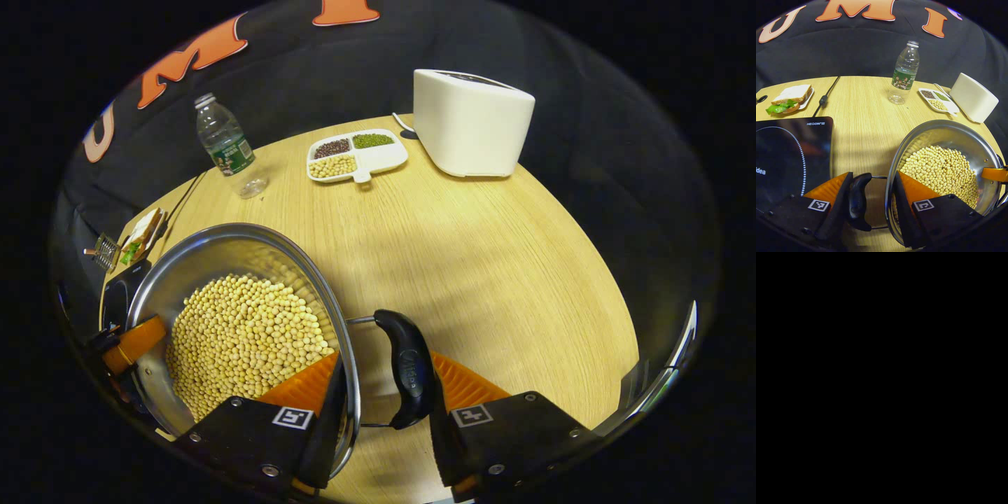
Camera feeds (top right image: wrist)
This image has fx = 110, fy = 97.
Prompt: Tell me the distance from the viewpoint to the black induction cooktop at (780, 157).
Response: Looks like 106 mm.

Prompt: Guess how far the steel pot at (944, 126) is from the lens.
Response: Roughly 192 mm.

Prompt: which one is more distant point (901, 52) or point (914, 158)
Response: Point (901, 52) is further away.

Prompt: what depth is point (889, 105) at
Response: Approximately 313 mm.

Prompt: How far away does the plate at (807, 99) sit from the point where this was shot?
Response: 265 mm.

Prompt: From the camera's point of view, is point (917, 183) or point (952, 82) farther away?
Response: Point (952, 82), it's more distant.

Prompt: How much distance separates the camera from point (847, 198)?
Response: Looks like 91 mm.

